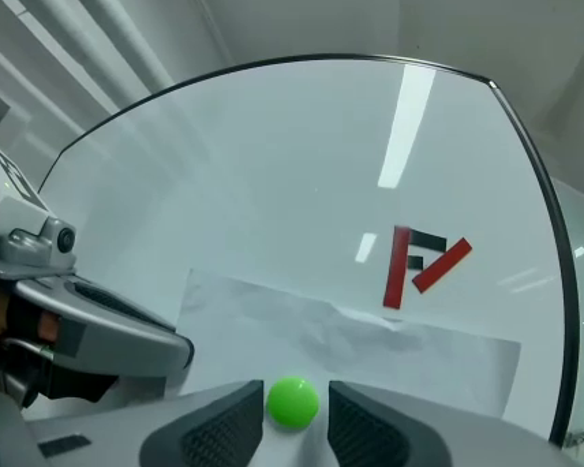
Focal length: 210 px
Query: Depth estimate for the round green magnet at column 291, row 403, please. [cm] Write numbers in words.
Result: nine centimetres
Query: Checking: how far is the point at column 389, row 321 from my camera right now in cm? Write numbers in words.
Result: eleven centimetres
Query: Depth reading at the point at column 474, row 198 in cm? Write numbers in words.
Result: fourteen centimetres
